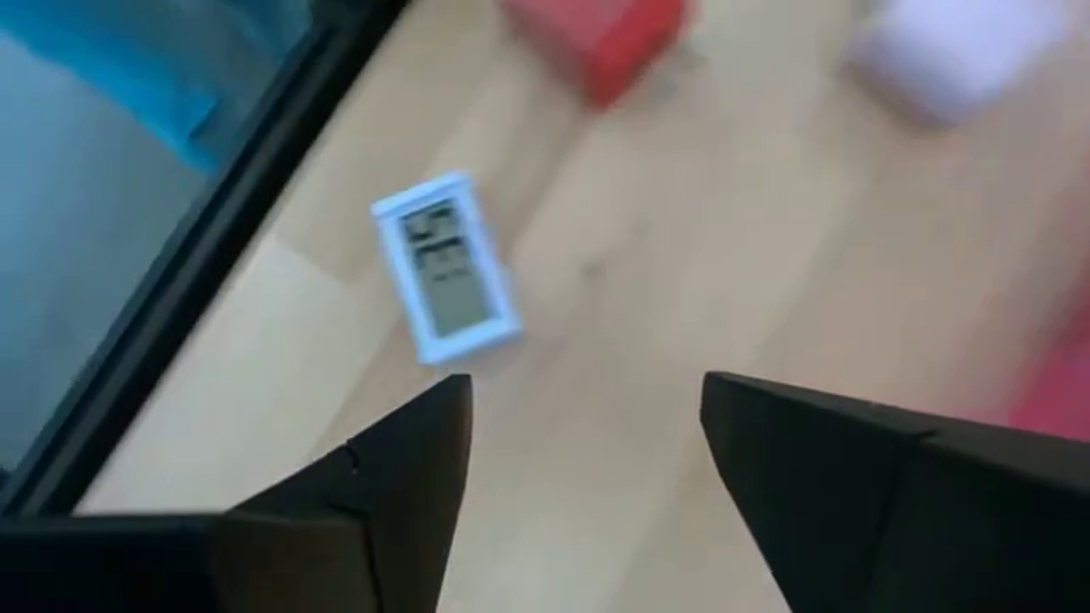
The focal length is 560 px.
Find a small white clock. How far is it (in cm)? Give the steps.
Position in the image: (440, 252)
Edge pixels: (418, 186), (473, 349)
Size in the image = √((473 − 418)² + (349 − 186)²) = 172 px
Real size ≈ 6.3 cm
Depth = focal length × real size / size in the image = 560 × 6.3 / 172 = 20.5 cm
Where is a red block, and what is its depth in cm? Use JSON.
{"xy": [600, 36], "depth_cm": 18.8}
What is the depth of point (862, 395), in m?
0.188
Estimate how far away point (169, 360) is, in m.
0.221
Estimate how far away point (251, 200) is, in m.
0.222
